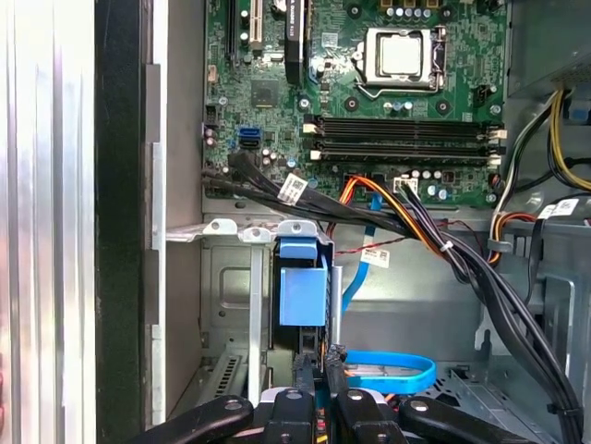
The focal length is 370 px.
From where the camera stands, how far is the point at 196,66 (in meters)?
0.279

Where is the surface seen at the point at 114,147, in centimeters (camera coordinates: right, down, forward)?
(-7.1, -3.1, 14.3)

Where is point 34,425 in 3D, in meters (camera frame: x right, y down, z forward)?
(-0.237, 0.181, 0.331)

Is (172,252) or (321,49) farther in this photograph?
(321,49)

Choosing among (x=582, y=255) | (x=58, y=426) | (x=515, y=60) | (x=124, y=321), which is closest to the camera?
(x=124, y=321)

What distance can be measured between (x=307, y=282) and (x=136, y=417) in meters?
0.090

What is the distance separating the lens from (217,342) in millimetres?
320

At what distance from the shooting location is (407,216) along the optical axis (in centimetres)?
25.0

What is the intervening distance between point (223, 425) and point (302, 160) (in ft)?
0.752

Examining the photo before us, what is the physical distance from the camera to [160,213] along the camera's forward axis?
5.97 inches

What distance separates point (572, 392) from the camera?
19.4 centimetres

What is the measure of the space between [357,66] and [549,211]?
176mm

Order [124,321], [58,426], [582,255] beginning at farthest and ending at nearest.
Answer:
1. [58,426]
2. [582,255]
3. [124,321]

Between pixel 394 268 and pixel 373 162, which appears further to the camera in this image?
pixel 394 268

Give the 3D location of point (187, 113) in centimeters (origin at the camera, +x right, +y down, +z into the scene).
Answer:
(-7.6, -8.1, 26.0)

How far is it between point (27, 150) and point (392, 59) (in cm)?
32.0

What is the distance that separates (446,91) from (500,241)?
128 mm

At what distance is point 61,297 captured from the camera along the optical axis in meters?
0.327

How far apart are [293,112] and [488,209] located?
0.185 metres

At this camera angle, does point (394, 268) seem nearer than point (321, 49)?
No

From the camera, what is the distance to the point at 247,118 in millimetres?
297

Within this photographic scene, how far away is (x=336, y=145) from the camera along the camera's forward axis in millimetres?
287

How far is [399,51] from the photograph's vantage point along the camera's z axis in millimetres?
290
